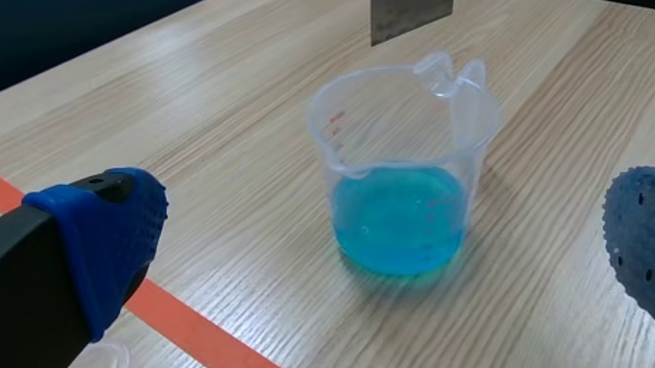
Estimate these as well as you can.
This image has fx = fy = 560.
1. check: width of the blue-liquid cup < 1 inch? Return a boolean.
False
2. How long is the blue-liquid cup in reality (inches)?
4.4 inches or so.
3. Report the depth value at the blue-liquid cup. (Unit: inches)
The depth is 12.8 inches.
